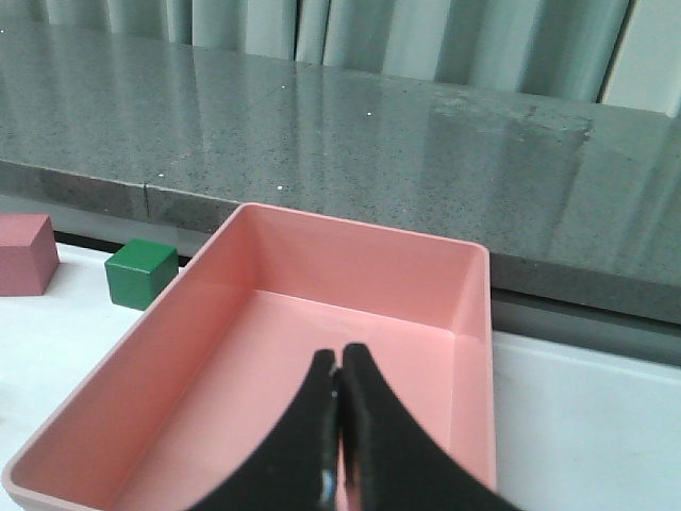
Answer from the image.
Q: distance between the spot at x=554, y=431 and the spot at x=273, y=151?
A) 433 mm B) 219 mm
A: A
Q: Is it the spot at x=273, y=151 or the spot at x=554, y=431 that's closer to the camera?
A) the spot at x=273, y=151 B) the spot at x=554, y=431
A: B
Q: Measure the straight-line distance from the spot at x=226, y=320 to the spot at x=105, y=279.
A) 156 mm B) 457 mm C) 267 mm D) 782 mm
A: A
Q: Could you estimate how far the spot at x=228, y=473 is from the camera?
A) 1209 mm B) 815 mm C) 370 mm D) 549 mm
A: C
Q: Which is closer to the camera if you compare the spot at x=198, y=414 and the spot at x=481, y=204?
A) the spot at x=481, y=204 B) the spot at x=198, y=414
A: B
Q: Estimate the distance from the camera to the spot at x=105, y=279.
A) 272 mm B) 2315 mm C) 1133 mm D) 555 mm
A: D
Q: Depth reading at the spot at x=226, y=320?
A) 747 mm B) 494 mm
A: B
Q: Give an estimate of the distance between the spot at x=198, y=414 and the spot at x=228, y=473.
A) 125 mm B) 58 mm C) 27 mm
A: B
